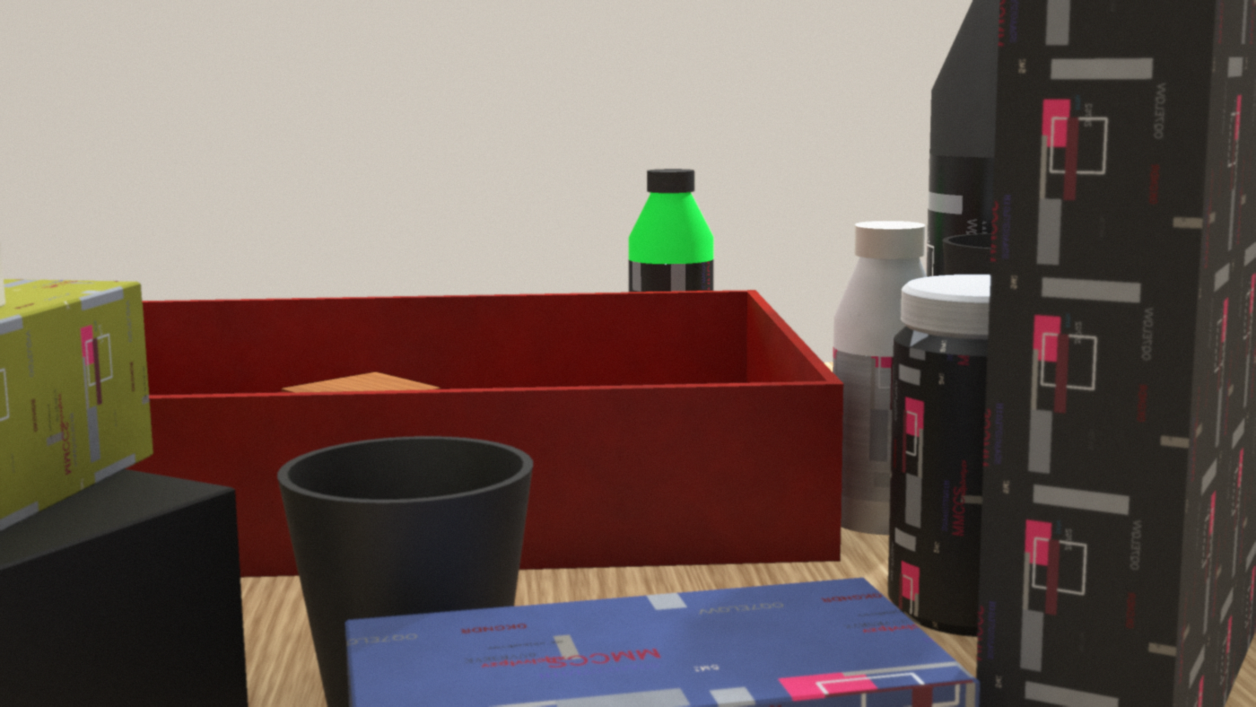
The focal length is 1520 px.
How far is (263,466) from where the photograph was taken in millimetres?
608

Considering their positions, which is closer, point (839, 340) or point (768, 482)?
point (768, 482)

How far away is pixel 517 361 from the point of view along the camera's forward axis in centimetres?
86.4

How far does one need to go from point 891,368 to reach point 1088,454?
0.263 meters

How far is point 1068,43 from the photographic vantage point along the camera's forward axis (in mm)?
371

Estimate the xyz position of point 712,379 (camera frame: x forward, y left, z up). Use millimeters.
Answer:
(872, -49, -15)

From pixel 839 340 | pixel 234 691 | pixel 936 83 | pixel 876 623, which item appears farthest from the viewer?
pixel 936 83

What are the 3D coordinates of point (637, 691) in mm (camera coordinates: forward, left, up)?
(381, -2, -85)

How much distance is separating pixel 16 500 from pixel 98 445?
0.044 m

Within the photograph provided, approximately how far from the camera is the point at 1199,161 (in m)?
0.361

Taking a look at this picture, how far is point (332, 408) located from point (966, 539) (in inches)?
9.87

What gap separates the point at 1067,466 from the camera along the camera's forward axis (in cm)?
38.9

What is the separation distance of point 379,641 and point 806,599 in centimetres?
12.4

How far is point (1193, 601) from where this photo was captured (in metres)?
0.403

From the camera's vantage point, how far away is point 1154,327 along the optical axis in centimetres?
37.3

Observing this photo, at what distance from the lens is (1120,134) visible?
369mm

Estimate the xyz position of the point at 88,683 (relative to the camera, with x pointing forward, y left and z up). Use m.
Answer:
(0.414, 0.147, -0.090)

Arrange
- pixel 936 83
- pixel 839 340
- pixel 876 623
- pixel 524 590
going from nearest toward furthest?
pixel 876 623 → pixel 524 590 → pixel 839 340 → pixel 936 83

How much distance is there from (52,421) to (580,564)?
24.5 cm

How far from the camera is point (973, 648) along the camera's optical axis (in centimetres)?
53.5

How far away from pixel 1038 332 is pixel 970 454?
146 millimetres

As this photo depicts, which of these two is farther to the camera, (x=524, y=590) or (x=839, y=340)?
(x=839, y=340)

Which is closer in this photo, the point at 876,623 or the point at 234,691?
the point at 876,623
